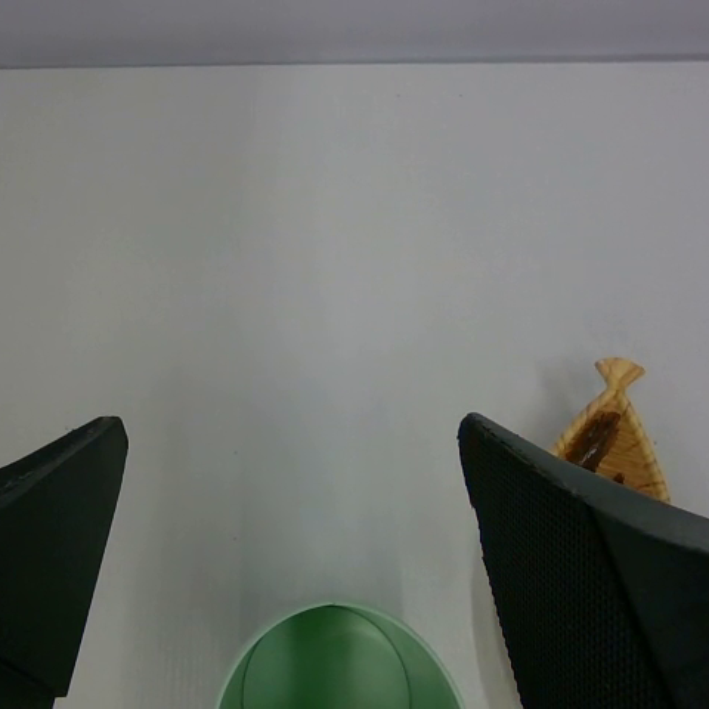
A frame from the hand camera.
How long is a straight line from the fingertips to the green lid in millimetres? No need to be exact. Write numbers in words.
Two hundred seventy-two millimetres

